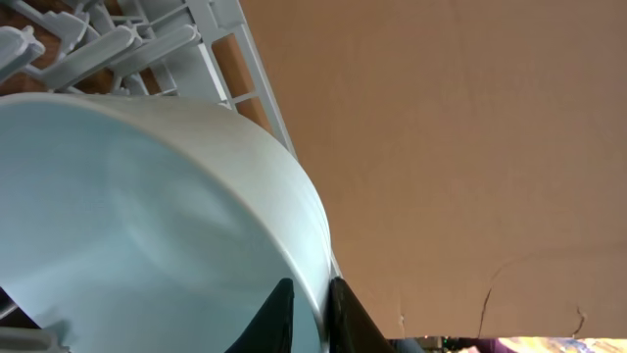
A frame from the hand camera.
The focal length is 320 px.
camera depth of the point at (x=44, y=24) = 0.201 m
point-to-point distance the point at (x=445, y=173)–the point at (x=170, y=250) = 0.332 m
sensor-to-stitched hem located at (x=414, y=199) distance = No stitched hem in view
